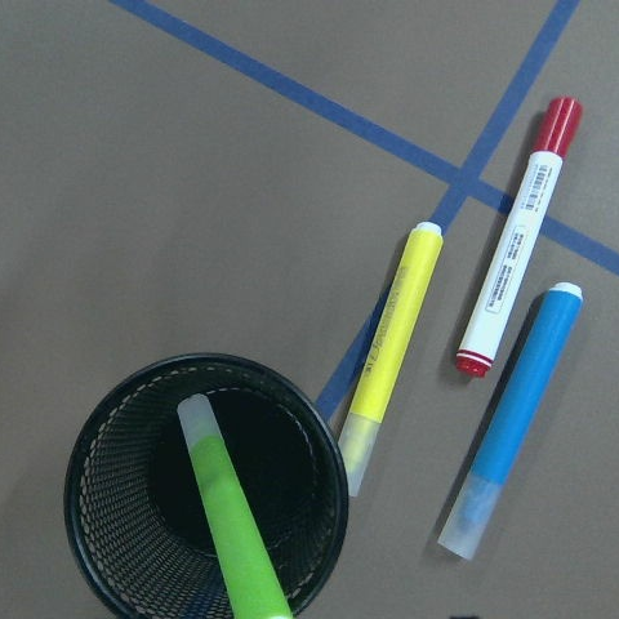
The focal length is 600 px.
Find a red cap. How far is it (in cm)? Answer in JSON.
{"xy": [562, 116], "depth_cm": 28.6}
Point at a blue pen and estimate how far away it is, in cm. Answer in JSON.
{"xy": [473, 508], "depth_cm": 26.0}
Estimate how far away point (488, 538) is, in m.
0.266
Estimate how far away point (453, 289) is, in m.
0.289
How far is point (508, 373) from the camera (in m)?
0.279
